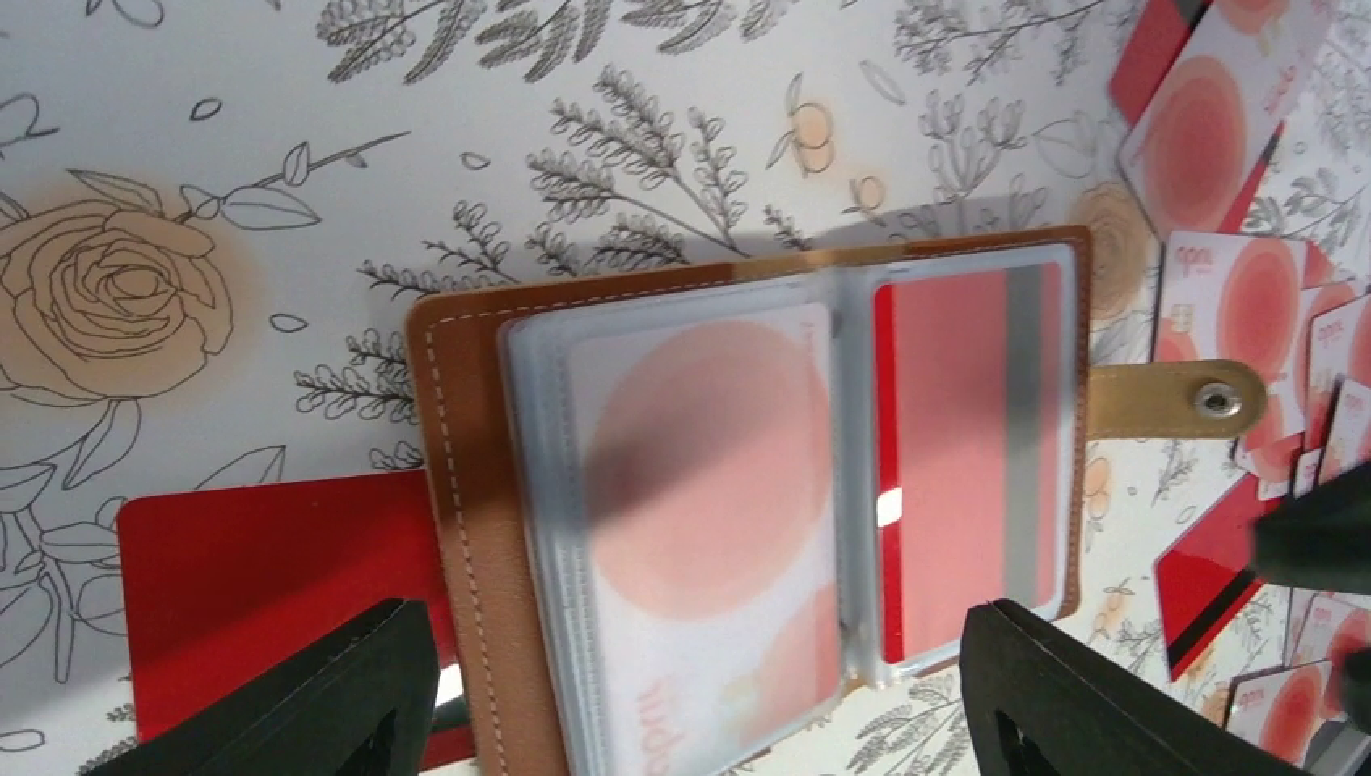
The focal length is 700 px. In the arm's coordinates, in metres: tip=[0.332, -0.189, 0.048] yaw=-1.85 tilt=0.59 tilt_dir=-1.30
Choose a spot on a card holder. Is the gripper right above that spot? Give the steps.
Card holder: pixel (697, 421)
Going straight down, the gripper lands at: (628, 576)
Gap right in the image ≈ 0.014 m
Gap up in the image ≈ 0.025 m
Image right, in the arm's axes = (cos(yaw), sin(yaw)) = (cos(-1.85), sin(-1.85)) = (-0.276, -0.961)
Image up, in the arm's axes = (-sin(yaw), cos(yaw)) = (0.961, -0.276)
Move = gap right · image right + gap up · image up = 0.014 · (-0.276, -0.961) + 0.025 · (0.961, -0.276) = (0.020, -0.020) m
Goal = tip + move = (0.332, -0.189) + (0.020, -0.020) = (0.352, -0.209) m
Distance to move = √(0.020² + (-0.020)²) = 0.028 m
Lined up (within 0.02 m)? 0.028 ≥ 0.02, so no
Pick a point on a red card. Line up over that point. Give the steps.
Red card: pixel (259, 565)
Going straight down, the gripper lands at: (628, 576)
Gap right in the image ≈ -0.053 m
Gap up in the image ≈ 0.008 m
Image right, in the arm's axes = (cos(yaw), sin(yaw)) = (cos(-1.85), sin(-1.85)) = (-0.276, -0.961)
Image up, in the arm's axes = (-sin(yaw), cos(yaw)) = (0.961, -0.276)
Move = gap right · image right + gap up · image up = -0.053 · (-0.276, -0.961) + 0.008 · (0.961, -0.276) = (0.022, 0.049) m
Goal = tip + move = (0.332, -0.189) + (0.022, 0.049) = (0.354, -0.140) m
Distance to move = √(0.022² + 0.049²) = 0.054 m
Lined up before the move (within 0.02 m)? 0.054 ≥ 0.02, so no
